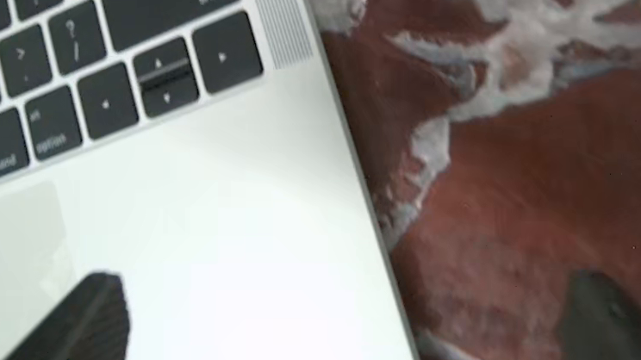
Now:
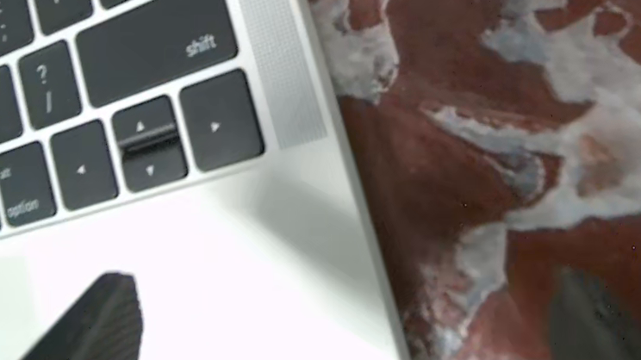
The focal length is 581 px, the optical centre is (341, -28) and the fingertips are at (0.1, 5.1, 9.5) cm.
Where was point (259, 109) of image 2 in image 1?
[258, 40]
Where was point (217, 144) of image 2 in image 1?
[224, 71]
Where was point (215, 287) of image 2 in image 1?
[221, 189]
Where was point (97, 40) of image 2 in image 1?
out of view
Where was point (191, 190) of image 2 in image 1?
[201, 112]
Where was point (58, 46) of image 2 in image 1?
[85, 4]
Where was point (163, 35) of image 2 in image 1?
out of view
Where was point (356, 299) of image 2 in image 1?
[337, 182]
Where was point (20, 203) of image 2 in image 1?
[48, 139]
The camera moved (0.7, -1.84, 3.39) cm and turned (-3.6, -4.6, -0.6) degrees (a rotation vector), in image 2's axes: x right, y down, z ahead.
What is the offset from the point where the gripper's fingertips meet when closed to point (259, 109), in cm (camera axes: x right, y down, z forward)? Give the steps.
In image 1: (258, 40)
Lens distortion: small
With the camera's turn undone = (258, 40) rotated by (3.6, 4.6, 0.6) degrees = (305, 2)
Shift in y = 2 - 109 = -107 px
Pixels from centre = 2 - (-28) = 30 px
Depth = (focal length × move down - pixels from centre × move ahead) / shift = (581 × (-1.84) - 30 × 3.39) / (-107) = (-1069.04 - 101.7) / (-107) = -1170.74 / (-107) = 10.9 cm
Right of the camera ≈ -1.5 cm
Down from the camera ≈ 2.4 cm
From the fingertips = (right, down, depth) - fingertips = (-1.5, 2.4, 10.9) - (0.1, 5.1, 9.5) = (-1.6, -2.7, 1.4) cm
Would closing now pinch that exact spot? no
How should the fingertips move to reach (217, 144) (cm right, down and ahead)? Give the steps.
In image 1: (224, 71)
Lens distortion: small
With the camera's turn undone = (224, 71) rotated by (3.6, 4.6, 0.6) degrees = (272, 32)
Shift in y = 32 - 144 = -112 px
Pixels from centre = 32 - (-28) = 60 px
Depth = (focal length × move down - pixels from centre × move ahead) / shift = (581 × (-1.84) - 60 × 3.39) / (-112) = (-1069.04 - 203.4) / (-112) = -1272.44 / (-112) = 11.4 cm
Right of the camera ≈ -2.4 cm
Down from the camera ≈ 3.1 cm
From the fingertips = (right, down, depth) - fingertips = (-2.4, 3.1, 11.4) - (0.1, 5.1, 9.5) = (-2.5, -2.0, 1.9) cm
Would closing now pinch that exact spot? no
